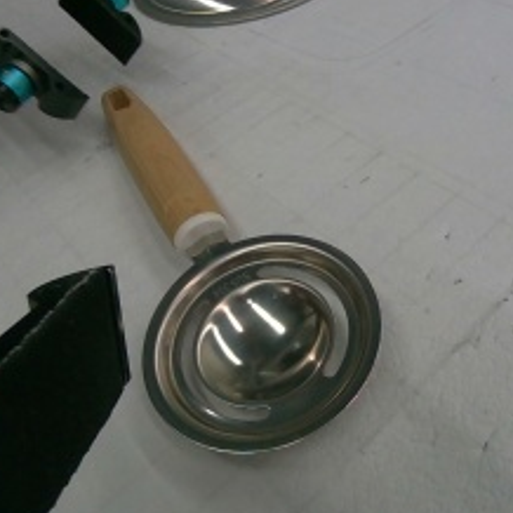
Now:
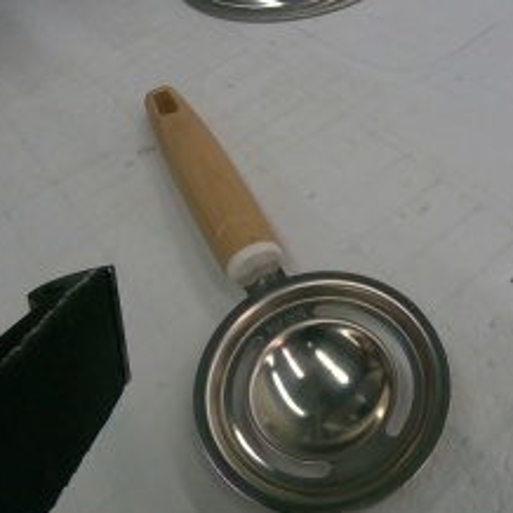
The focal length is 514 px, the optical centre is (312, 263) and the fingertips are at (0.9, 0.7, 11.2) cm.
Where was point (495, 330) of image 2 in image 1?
[431, 281]
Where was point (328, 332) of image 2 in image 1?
[269, 290]
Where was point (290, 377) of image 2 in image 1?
[230, 332]
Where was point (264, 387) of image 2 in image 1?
[207, 343]
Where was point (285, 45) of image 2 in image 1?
[237, 45]
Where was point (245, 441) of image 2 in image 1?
[192, 394]
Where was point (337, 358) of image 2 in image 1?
[275, 312]
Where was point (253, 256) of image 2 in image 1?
[197, 226]
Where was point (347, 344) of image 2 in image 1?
[286, 299]
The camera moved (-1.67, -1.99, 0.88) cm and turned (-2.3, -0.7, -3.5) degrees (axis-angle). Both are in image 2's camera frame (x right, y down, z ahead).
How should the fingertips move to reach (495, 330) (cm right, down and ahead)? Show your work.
Same point in image 1: (431, 281)
Lens distortion: small
With the camera's turn undone = (431, 281) rotated by (2.3, 0.7, 3.5) degrees = (437, 268)
Disparity in y = 268 − 330 = -62 px
Pixels from centre = 268 − 263 = 5 px
Depth = (focal length × move down − pixels from centre × move ahead) / disparity = (514 × (-1.99) − 5 × 0.88) / (-62) = (-1022.86 − 4.4) / (-62) = -1027.26 / (-62) = 16.6 cm
Right of the camera = (x − centre x) × depth / focal length = (495 − 312) × 16.6 / 514 = 5.9 cm
Down from the camera = (y − centre y) × depth / focal length = (330 − 263) × 16.6 / 514 = 2.2 cm
Offset = (right, down, depth) − fingertips = (5.9, 2.2, 16.6) − (0.9, 0.7, 11.2) = (5.0, 1.5, 5.4) cm
Between the fingers? no
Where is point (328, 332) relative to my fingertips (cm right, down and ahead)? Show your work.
Same point in image 1: (269, 290)
Lens distortion: small
With the camera's turn undone = (269, 290) rotated by (2.3, 0.7, 3.5) degrees = (274, 267)
Disparity in y = 267 − 332 = -65 px
Pixels from centre = 267 − 263 = 4 px
Depth = (focal length × move down − pixels from centre × move ahead) / disparity = (514 × (-1.99) − 4 × 0.88) / (-65) = (-1022.86 − 3.52) / (-65) = -1026.38 / (-65) = 15.8 cm
Right of the camera = (x − centre x) × depth / focal length = (328 − 312) × 15.8 / 514 = 0.5 cm
Down from the camera = (y − centre y) × depth / focal length = (332 − 263) × 15.8 / 514 = 2.1 cm
Offset = (right, down, depth) − fingertips = (0.5, 2.1, 15.8) − (0.9, 0.7, 11.2) = (-0.4, 1.4, 4.6) cm
Between the fingers? no
